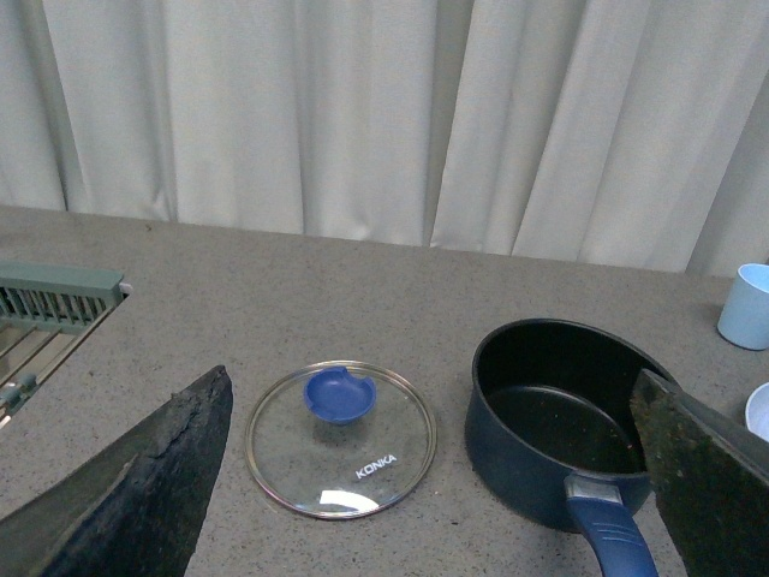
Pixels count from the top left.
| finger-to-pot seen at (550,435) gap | 38.4 centimetres |
